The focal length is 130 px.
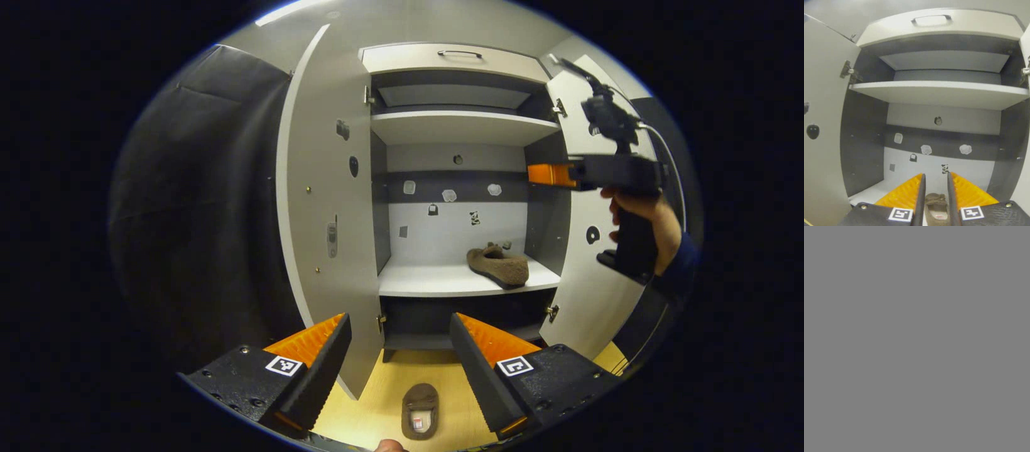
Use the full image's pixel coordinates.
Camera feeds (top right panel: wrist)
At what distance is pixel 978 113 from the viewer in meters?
0.485

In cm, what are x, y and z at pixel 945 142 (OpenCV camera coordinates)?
(11.6, 13.7, 51.1)

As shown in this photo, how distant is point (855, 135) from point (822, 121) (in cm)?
15.4

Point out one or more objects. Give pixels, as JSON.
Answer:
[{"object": "shelf shoe", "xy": [936, 213]}]

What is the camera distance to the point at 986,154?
443 millimetres

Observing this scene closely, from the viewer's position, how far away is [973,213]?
5.2cm

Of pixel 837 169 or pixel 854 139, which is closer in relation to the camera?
pixel 837 169

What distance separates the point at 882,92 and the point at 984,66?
39.3cm

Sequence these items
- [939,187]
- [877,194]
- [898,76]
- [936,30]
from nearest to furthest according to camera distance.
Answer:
1. [936,30]
2. [877,194]
3. [939,187]
4. [898,76]

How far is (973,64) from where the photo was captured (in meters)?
0.431

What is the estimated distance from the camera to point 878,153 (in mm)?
541

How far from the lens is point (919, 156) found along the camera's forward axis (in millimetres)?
537

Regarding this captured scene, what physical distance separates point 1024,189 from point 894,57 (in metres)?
0.600

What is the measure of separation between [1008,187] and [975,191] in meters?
0.271

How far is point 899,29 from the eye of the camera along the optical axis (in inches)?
12.53

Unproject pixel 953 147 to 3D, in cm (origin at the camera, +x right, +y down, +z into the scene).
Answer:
(14.9, 15.9, 49.6)

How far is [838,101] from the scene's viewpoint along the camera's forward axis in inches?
12.73

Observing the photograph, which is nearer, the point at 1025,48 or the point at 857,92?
the point at 1025,48
